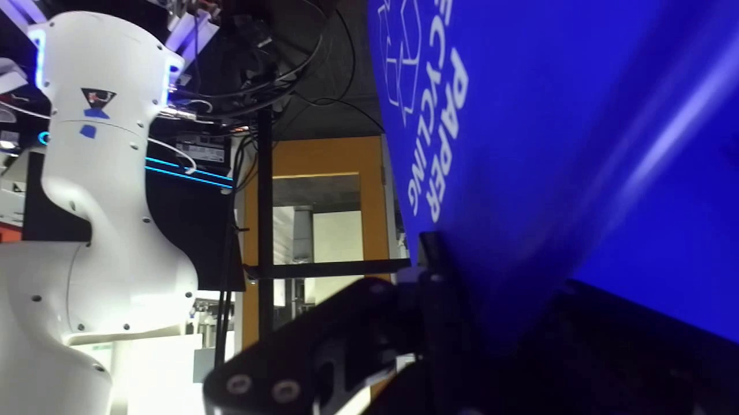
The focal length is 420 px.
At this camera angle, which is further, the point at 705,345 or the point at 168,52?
the point at 168,52

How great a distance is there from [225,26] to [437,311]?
623mm

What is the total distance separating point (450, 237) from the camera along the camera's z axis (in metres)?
0.138

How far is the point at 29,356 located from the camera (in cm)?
43.6

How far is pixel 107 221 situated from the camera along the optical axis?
49.8 centimetres

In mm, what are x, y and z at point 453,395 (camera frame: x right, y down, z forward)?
(14, 32, 73)

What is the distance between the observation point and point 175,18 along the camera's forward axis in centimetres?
54.9

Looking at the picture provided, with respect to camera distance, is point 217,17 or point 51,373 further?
point 217,17

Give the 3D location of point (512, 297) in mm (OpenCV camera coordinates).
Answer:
(34, 21, 101)

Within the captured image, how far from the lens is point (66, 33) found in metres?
0.514

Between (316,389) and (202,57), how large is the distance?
2.216ft

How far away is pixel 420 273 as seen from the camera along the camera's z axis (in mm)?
137

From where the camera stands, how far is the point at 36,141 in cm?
77.6

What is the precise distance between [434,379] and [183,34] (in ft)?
2.017

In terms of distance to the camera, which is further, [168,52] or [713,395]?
[168,52]

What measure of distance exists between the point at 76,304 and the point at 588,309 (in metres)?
0.557

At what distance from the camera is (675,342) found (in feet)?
0.324

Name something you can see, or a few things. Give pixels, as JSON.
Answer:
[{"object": "bin", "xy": [520, 115]}]
